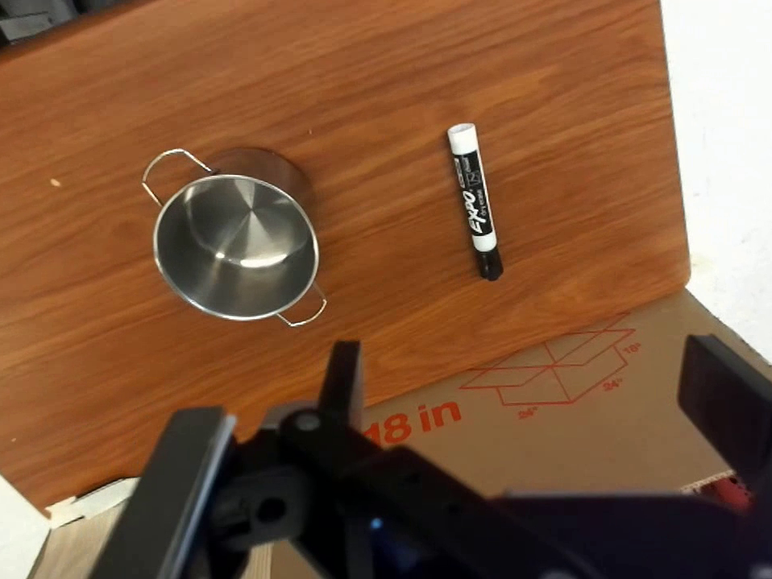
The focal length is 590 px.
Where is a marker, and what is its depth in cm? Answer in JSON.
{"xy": [475, 192], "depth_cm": 41.5}
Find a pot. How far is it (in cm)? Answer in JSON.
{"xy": [240, 249], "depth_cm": 42.6}
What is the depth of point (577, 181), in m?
0.440
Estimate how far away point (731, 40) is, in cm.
113.1
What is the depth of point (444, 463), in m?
0.451
